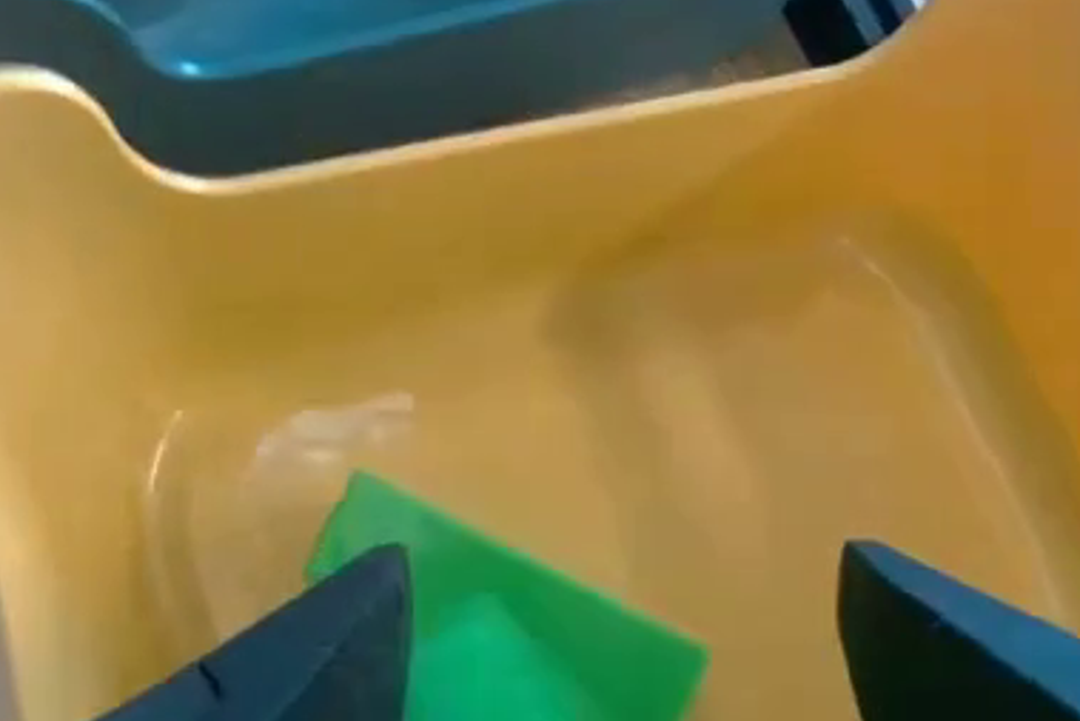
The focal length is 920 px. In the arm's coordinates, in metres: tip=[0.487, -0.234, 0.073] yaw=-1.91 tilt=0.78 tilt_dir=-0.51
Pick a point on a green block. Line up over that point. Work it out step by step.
Green block: pixel (505, 679)
Where the gripper would land: (569, 643)
Offset right in the picture ≈ -0.009 m
Offset up in the picture ≈ -0.006 m
Picture right, in the arm's axes = (cos(yaw), sin(yaw)) = (cos(-1.91), sin(-1.91)) = (-0.333, -0.943)
Picture up, in the arm's axes = (-sin(yaw), cos(yaw)) = (0.943, -0.333)
Move = offset right × picture right + offset up × picture up = -0.009 × (-0.333, -0.943) + (-0.006) × (0.943, -0.333) = (-0.003, 0.010) m
Goal = tip + move = (0.487, -0.234) + (-0.003, 0.010) = (0.484, -0.224) m
Length of the move = √((-0.003)² + 0.010²) = 0.010 m
Lined up to begin with (within 0.02 m)? 0.010 < 0.02, so yes
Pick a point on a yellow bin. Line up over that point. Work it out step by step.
Yellow bin: pixel (987, 337)
Where the gripper would land: (569, 643)
Offset right in the picture ≈ 0.097 m
Offset up in the picture ≈ 0.073 m
Picture right, in the arm's axes = (cos(yaw), sin(yaw)) = (cos(-1.91), sin(-1.91)) = (-0.333, -0.943)
Picture up, in the arm's axes = (-sin(yaw), cos(yaw)) = (0.943, -0.333)
Move = offset right × picture right + offset up × picture up = 0.097 × (-0.333, -0.943) + 0.073 × (0.943, -0.333) = (0.037, -0.116) m
Goal = tip + move = (0.487, -0.234) + (0.037, -0.116) = (0.524, -0.350) m
Length of the move = √(0.037² + (-0.116)²) = 0.122 m
Lined up to begin with (within 0.02 m)? 0.122 ≥ 0.02, so no
